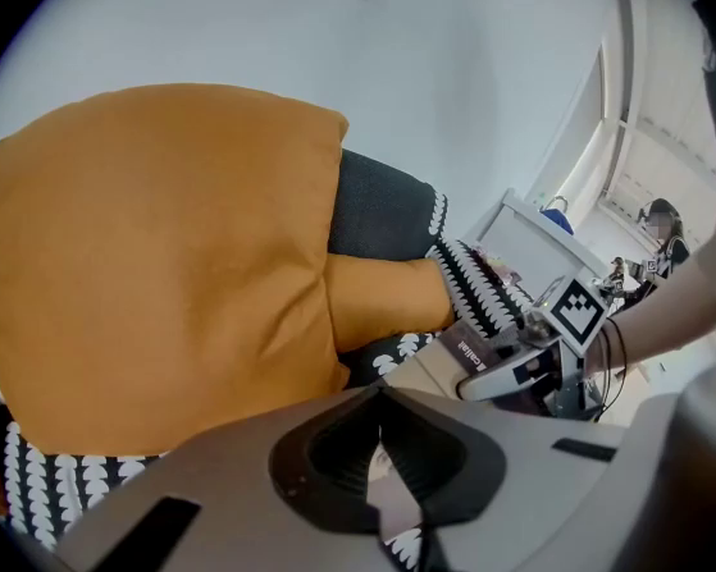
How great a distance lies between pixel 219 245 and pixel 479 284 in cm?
45.4

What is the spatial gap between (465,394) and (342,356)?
191 mm

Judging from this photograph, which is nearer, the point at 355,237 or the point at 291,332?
the point at 291,332

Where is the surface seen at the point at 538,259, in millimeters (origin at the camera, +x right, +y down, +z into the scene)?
(709, -115, 583)

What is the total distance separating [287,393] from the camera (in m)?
0.162

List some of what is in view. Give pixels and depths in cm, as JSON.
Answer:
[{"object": "book", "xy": [466, 352], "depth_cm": 19.9}]

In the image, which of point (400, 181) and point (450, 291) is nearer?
point (400, 181)

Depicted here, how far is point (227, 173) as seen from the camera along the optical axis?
0.128 metres

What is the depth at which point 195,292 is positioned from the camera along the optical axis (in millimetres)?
115

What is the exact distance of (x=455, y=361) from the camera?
0.200 metres

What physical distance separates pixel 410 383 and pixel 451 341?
72mm

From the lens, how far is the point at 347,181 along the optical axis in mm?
311

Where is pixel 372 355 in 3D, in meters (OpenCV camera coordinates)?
(0.024, 0.120, 0.320)

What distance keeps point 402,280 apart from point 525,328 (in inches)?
8.49

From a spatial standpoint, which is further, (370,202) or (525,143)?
(525,143)

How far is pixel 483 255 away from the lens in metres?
0.415

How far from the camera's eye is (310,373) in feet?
0.616

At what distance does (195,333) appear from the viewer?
0.371 ft
